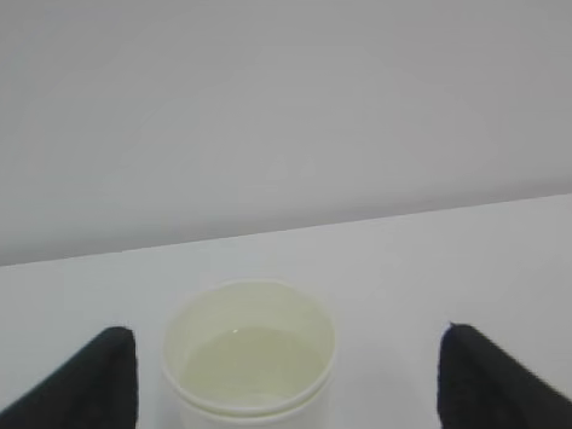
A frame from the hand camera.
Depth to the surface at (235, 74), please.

40.8 centimetres.

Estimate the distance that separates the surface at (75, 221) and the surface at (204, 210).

9.8 centimetres.

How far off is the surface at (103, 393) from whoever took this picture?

9.9 centimetres.

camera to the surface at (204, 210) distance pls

46.6 centimetres.

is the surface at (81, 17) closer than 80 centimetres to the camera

Yes.

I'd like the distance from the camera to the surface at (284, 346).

25.0 centimetres.

